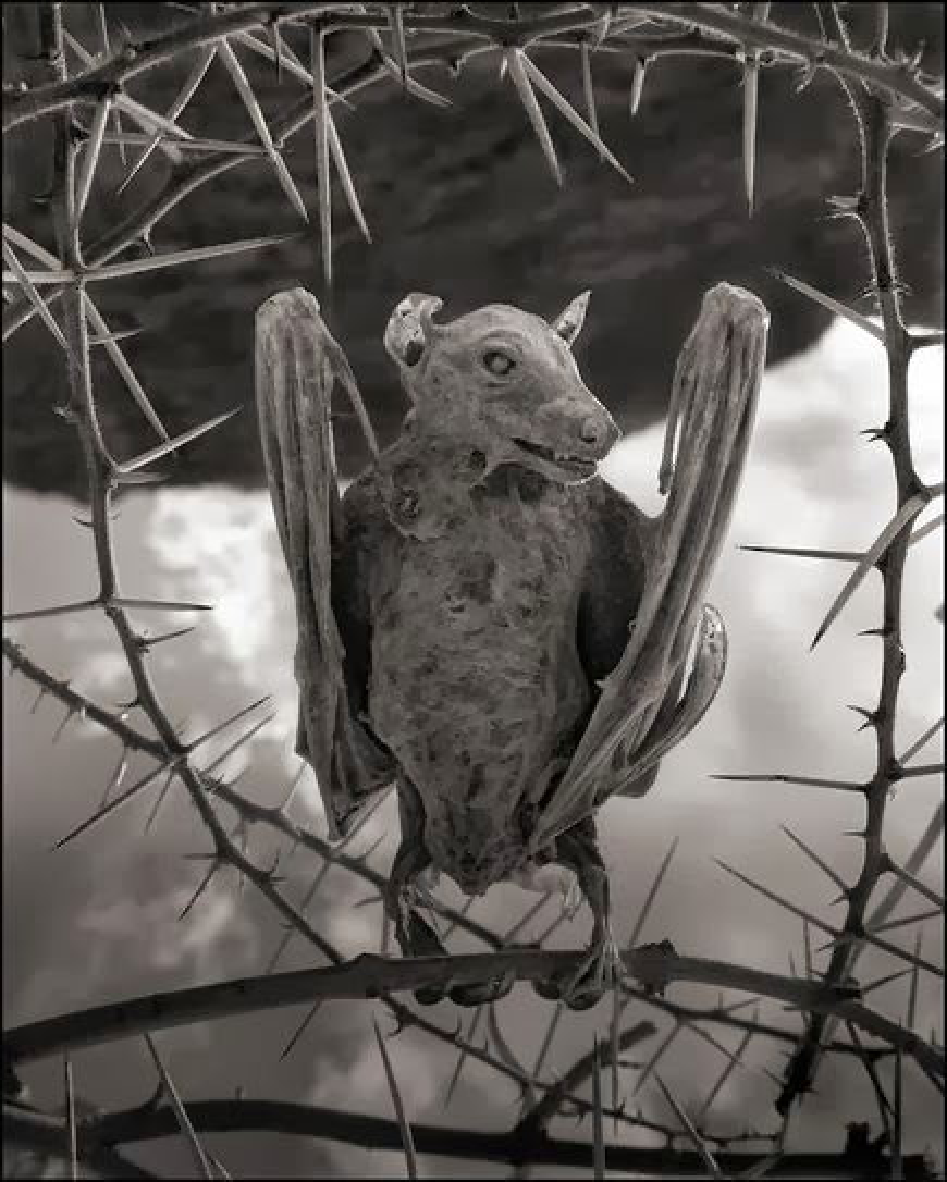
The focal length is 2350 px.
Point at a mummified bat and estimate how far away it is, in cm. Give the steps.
Position in the image: (499, 591)
Endpoints: (493, 995), (506, 310)
Apparent span = sqrt((506 - 493)^2 + (995 - 310)^2) = 685 px
Real span ≈ 14.5 cm
Depth = focal length * real span / apparent span = 2350 * 14.5 / 685 = 49.7 cm
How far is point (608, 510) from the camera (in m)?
0.505
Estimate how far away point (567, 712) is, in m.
0.506
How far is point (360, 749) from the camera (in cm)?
52.1
